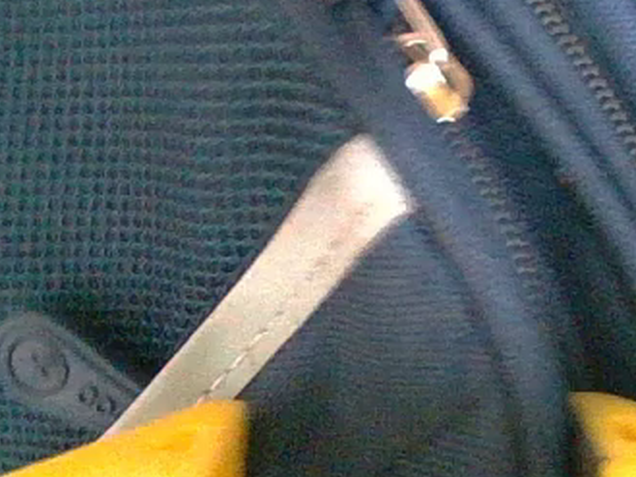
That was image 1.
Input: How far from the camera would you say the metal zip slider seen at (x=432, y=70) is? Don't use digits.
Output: eight centimetres
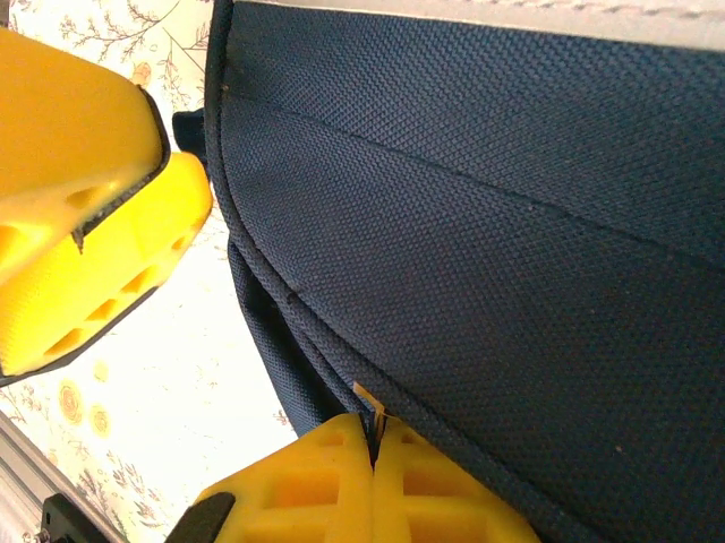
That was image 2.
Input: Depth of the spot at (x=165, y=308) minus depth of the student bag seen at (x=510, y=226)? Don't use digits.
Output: twenty-one centimetres
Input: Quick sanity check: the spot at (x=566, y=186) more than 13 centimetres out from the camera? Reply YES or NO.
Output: NO
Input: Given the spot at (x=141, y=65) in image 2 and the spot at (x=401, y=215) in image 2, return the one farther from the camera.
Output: the spot at (x=141, y=65) in image 2
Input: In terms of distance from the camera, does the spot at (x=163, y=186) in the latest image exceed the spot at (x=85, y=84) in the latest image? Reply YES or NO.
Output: YES
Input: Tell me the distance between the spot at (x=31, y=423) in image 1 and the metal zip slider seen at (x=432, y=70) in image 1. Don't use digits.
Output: seven centimetres
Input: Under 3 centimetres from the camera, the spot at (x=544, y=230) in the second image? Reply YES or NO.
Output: NO
